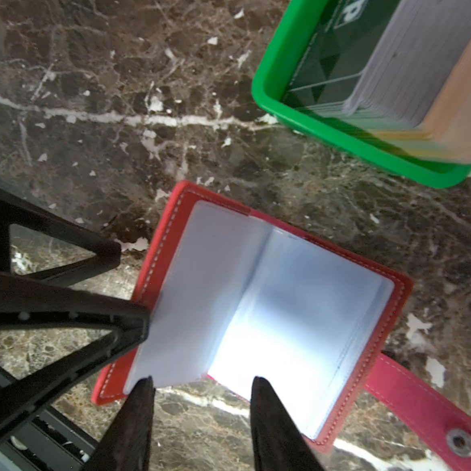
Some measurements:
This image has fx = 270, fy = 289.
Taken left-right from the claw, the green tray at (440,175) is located 9.9 cm to the right.
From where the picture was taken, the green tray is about 10.9 cm away.
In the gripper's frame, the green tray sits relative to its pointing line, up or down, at 6.0 cm up.
